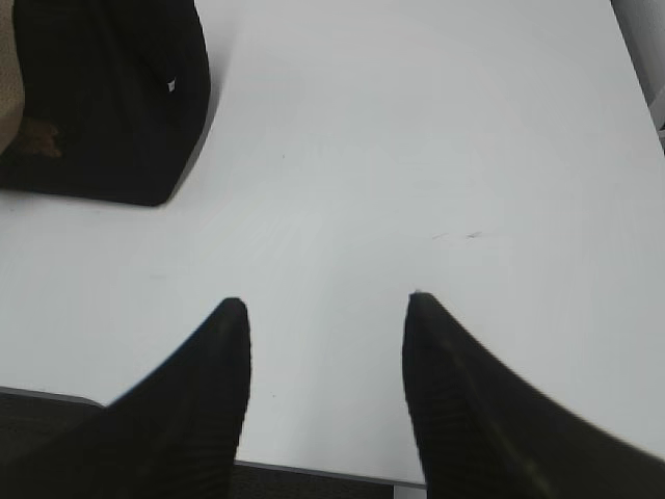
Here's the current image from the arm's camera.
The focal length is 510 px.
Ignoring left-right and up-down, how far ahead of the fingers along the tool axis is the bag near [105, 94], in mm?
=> The bag near [105, 94] is 255 mm ahead.
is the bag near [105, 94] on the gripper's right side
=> no
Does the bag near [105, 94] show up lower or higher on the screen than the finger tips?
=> In the photo, the bag near [105, 94] appears higher than the finger tips.
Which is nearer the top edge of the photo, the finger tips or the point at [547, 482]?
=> The finger tips are closer to the top edge than the point at [547, 482].
